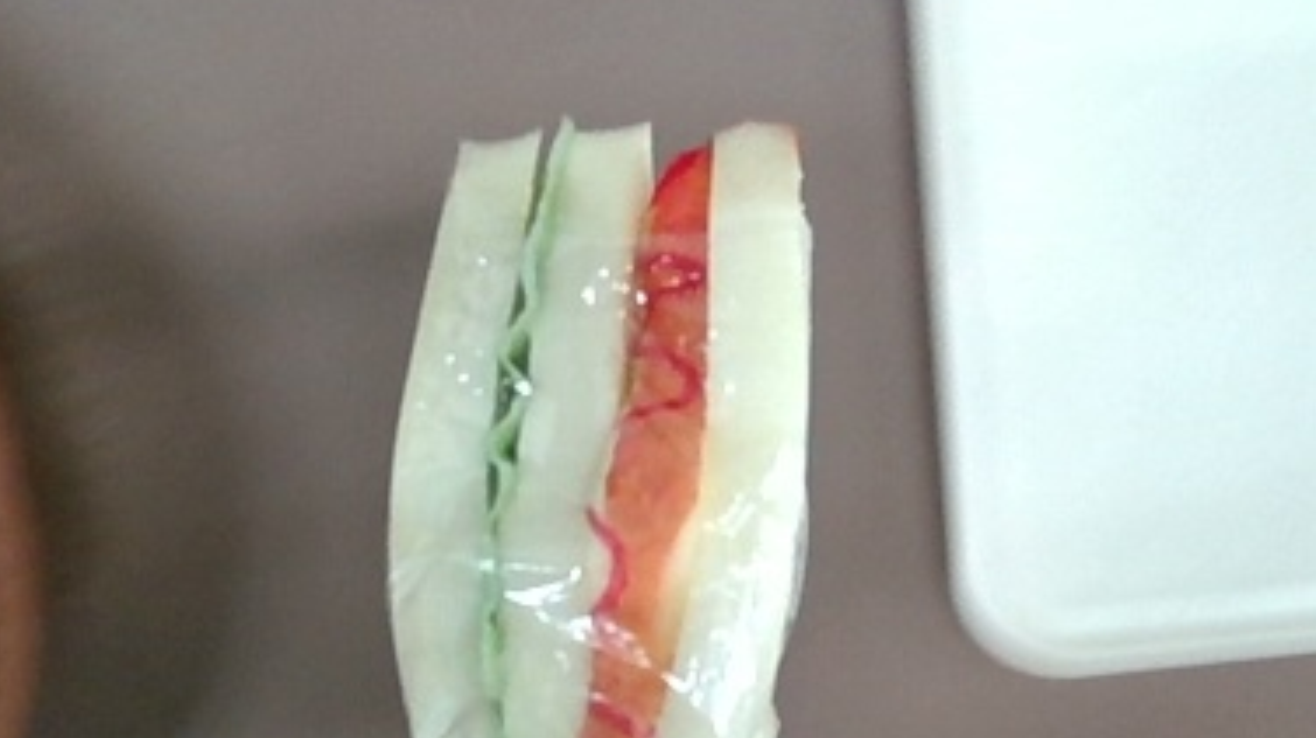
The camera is 14.0 inches above the tabletop.
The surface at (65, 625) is 0.0 inches above the tabletop.
